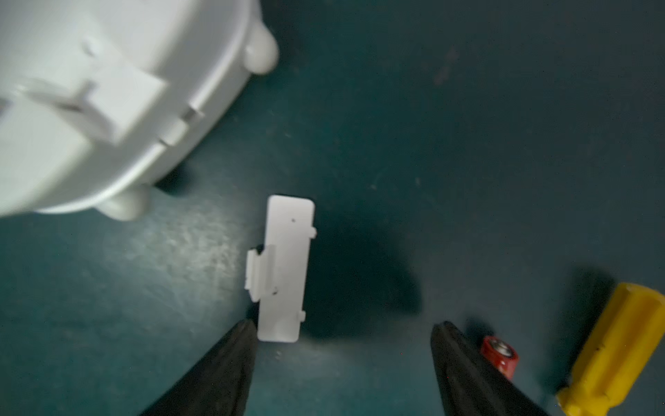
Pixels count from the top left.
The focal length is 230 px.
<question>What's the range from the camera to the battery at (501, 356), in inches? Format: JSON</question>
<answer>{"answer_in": 4.1}</answer>
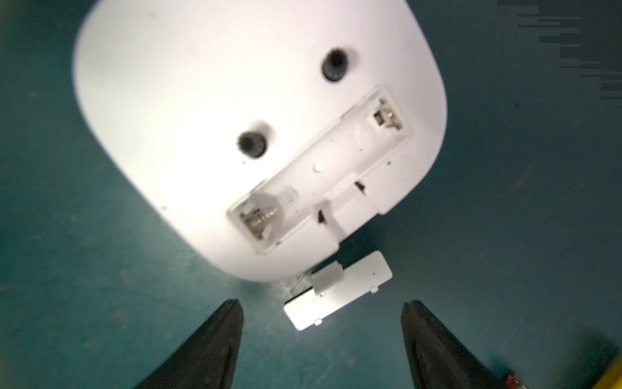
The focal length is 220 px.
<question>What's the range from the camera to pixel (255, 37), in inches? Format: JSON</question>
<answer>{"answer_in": 2.7}</answer>
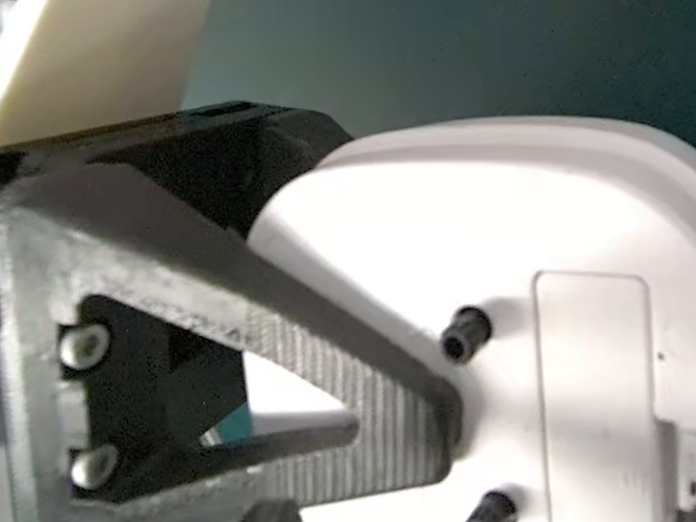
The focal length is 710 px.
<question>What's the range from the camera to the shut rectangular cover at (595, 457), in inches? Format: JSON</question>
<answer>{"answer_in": 4.1}</answer>
